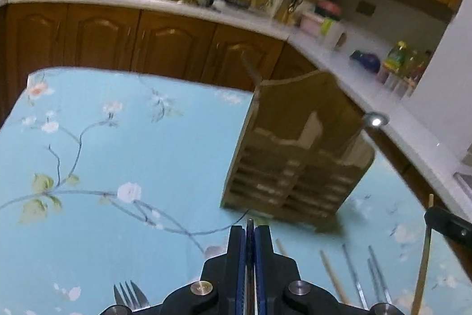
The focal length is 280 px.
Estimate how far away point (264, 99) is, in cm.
31.9
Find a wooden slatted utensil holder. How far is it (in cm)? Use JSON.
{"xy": [302, 155], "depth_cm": 29.1}
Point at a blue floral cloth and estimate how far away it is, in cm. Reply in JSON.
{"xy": [94, 192], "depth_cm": 28.7}
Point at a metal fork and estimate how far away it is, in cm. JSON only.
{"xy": [132, 297], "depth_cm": 21.5}
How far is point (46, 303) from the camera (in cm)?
17.2
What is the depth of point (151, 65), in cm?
120.6
